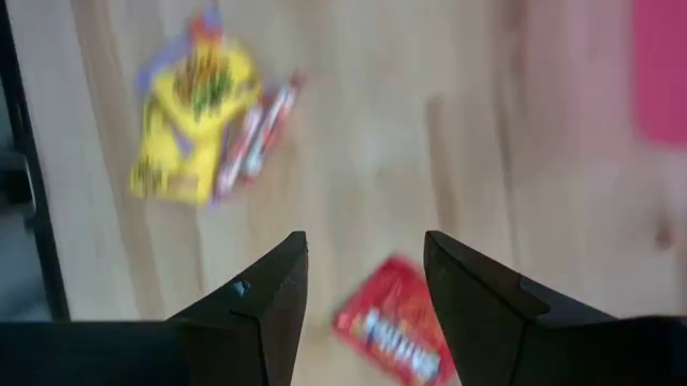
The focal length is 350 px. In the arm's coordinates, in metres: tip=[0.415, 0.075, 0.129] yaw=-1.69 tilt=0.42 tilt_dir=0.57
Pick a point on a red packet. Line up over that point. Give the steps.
Red packet: at (384, 322)
Where the gripper would land: (410, 211)
Error right in the image ≈ -0.016 m
Error up in the image ≈ -0.076 m
Image right, in the arm's axes = (cos(yaw), sin(yaw)) = (cos(-1.69), sin(-1.69)) = (-0.119, -0.993)
Image up, in the arm's axes = (-sin(yaw), cos(yaw)) = (0.993, -0.119)
Move = error right × image right + error up × image up = -0.016 × (-0.119, -0.993) + (-0.076) × (0.993, -0.119) = (-0.074, 0.025) m
Goal = tip + move = (0.415, 0.075) + (-0.074, 0.025) = (0.341, 0.100) m
Length of the move = √((-0.074)² + 0.025²) = 0.078 m
Lined up before moving (within 0.02 m)? 0.078 ≥ 0.02, so no
